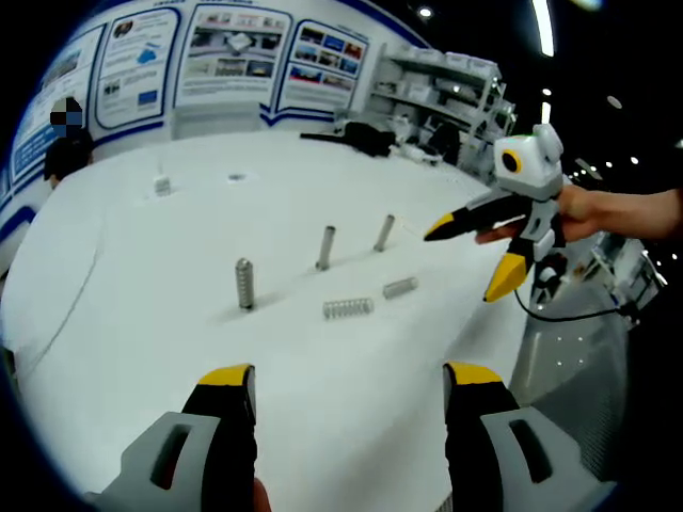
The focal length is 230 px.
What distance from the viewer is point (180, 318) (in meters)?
0.17

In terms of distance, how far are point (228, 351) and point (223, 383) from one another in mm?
108

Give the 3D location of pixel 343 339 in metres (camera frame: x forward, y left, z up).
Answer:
(0.208, 0.002, -0.075)

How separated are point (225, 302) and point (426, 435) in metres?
0.23

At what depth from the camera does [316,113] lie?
2094 mm

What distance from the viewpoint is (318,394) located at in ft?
0.53

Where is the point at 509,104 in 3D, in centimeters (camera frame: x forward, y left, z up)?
(201.8, -238.5, 229.0)

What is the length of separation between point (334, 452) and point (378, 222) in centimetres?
36.5

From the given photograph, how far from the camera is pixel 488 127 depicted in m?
2.30

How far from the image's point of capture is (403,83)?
6.788 feet

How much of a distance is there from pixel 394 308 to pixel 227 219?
271 mm

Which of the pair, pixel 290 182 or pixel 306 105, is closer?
pixel 290 182

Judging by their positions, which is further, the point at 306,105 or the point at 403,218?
the point at 306,105

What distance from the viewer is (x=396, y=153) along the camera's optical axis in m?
1.13

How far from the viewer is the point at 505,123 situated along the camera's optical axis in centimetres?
219.8

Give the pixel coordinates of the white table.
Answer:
[140, 341]

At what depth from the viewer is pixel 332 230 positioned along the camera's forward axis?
243mm

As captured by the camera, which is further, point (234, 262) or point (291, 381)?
point (234, 262)
